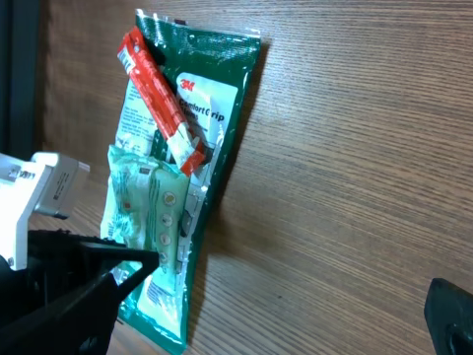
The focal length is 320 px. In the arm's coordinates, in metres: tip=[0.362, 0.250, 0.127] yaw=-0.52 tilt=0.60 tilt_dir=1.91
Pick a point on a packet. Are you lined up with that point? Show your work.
Packet: at (206, 58)
Spot straight below the gripper: (366, 219)
Error right in the picture ≈ -0.130 m
Error up in the picture ≈ 0.124 m
Picture right, in the arm's axes = (cos(yaw), sin(yaw)) = (cos(-0.52), sin(-0.52)) = (0.868, -0.497)
Picture up, in the arm's axes = (-sin(yaw), cos(yaw)) = (0.497, 0.868)
Move = error right × picture right + error up × picture up = -0.130 × (0.868, -0.497) + 0.124 × (0.497, 0.868) = (-0.051, 0.172) m
Target = tip + move = (0.362, 0.250) + (-0.051, 0.172) = (0.311, 0.422) m
Distance to move = √((-0.051)² + 0.172²) = 0.179 m
Lined up (within 0.02 m)? 0.179 ≥ 0.02, so no
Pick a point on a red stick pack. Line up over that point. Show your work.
Red stick pack: at (133, 54)
Spot straight below the gripper: (366, 219)
Error right in the picture ≈ -0.203 m
Error up in the picture ≈ 0.135 m
Picture right, in the arm's axes = (cos(yaw), sin(yaw)) = (cos(-0.52), sin(-0.52)) = (0.868, -0.497)
Picture up, in the arm's axes = (-sin(yaw), cos(yaw)) = (0.497, 0.868)
Move = error right × picture right + error up × picture up = -0.203 × (0.868, -0.497) + 0.135 × (0.497, 0.868) = (-0.109, 0.218) m
Target = tip + move = (0.362, 0.250) + (-0.109, 0.218) = (0.253, 0.468) m
Distance to move = √((-0.109)² + 0.218²) = 0.244 m
Already lined up (within 0.02 m)? 0.244 ≥ 0.02, so no
